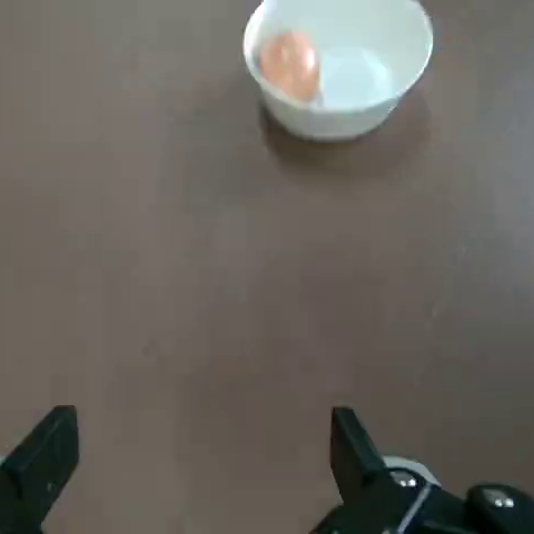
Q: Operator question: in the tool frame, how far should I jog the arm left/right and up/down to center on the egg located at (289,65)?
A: You'd move 4.7 cm to the right and 17.6 cm up.
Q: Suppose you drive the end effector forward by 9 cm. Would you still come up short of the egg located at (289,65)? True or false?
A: True
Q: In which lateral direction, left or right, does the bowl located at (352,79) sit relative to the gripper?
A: It's right for the bowl located at (352,79).
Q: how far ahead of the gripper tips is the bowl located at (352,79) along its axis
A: Still 19.4 cm.
